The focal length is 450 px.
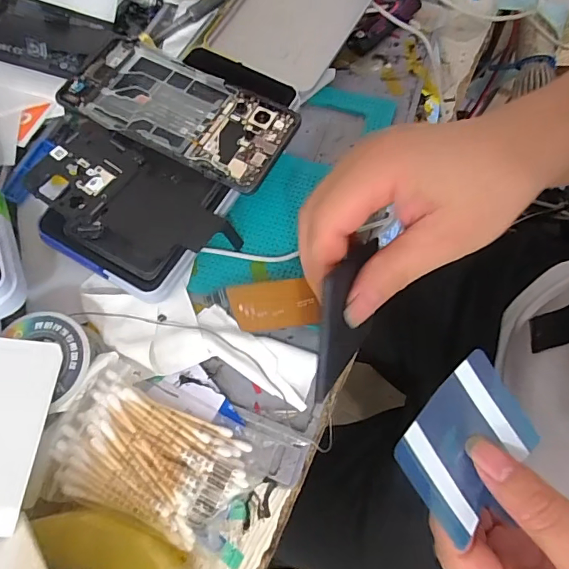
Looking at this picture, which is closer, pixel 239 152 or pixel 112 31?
pixel 239 152

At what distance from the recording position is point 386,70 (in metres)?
0.37

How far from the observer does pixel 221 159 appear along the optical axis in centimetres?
29.4

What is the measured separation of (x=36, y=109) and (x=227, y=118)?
14.2cm

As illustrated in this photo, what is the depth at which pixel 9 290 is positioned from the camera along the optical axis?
236mm

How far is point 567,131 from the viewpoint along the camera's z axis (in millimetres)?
223

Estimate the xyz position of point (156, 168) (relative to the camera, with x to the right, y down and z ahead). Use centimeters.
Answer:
(-8.7, -7.9, 30.2)

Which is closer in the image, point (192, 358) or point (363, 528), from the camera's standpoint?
point (192, 358)

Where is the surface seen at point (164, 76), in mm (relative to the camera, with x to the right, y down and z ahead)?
(-88, -154, 325)

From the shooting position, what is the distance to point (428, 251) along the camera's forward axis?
8.54 inches

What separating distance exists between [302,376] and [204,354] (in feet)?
0.20

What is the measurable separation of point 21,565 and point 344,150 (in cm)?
30.6

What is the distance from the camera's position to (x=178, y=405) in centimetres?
26.1

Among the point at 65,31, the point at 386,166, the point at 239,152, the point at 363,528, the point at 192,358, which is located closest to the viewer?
the point at 386,166

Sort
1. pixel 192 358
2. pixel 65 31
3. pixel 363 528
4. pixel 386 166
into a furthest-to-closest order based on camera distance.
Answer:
pixel 363 528
pixel 65 31
pixel 192 358
pixel 386 166

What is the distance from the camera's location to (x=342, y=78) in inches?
14.43

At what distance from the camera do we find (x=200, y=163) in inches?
11.52

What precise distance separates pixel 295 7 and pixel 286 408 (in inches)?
12.56

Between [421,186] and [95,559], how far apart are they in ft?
0.72

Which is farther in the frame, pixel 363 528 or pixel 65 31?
pixel 363 528

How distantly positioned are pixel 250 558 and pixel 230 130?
0.843ft

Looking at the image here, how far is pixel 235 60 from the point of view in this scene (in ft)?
1.10

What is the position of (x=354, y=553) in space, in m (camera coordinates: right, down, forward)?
(0.073, 0.277, 0.478)
